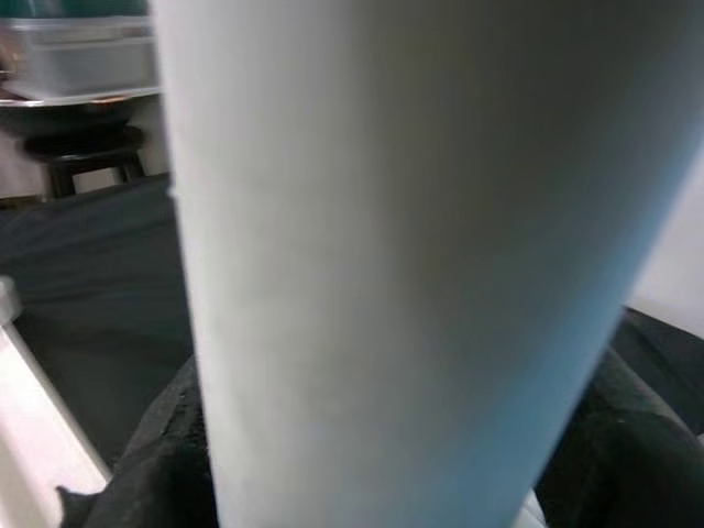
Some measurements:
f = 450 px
**Question:** Can you tell how far the spot at pixel (179,451) is from the camera? [cm]
**Answer:** around 7 centimeters

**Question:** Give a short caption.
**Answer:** Blurry white cylinder close to the camera

**Question:** Estimate the camera's range to the spot at pixel (282,178). [cm]
**Answer:** around 5 centimeters

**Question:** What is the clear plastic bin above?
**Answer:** The clear plastic bin is above a small black stool.

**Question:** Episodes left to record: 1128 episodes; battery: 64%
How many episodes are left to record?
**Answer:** 1128 episodes

**Question:** Which sits closer to the camera, the spot at pixel (83,432) or the spot at pixel (259,399), in this frame?
**Answer:** the spot at pixel (259,399)

**Question:** Checking: how far is the leg near (407,276) from my camera right now? [cm]
**Answer:** around 5 centimeters

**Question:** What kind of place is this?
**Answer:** It looks like an indoor room with dark fabric spread out and storage bins in the background.

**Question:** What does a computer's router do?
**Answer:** Passes data between networks

